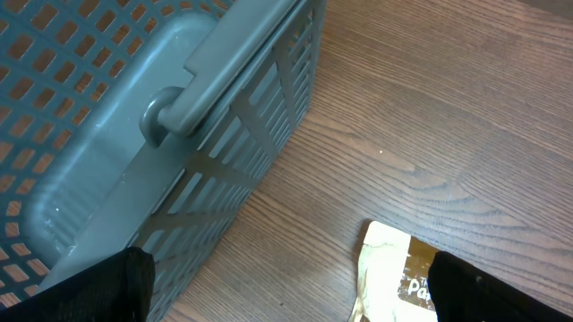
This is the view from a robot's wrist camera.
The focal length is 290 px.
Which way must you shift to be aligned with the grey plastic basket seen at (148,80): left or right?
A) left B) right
A)
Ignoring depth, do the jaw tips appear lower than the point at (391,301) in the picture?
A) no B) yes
A)
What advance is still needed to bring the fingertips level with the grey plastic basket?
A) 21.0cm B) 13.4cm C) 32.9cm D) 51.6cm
C)
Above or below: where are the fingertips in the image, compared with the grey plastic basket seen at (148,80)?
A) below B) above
A)
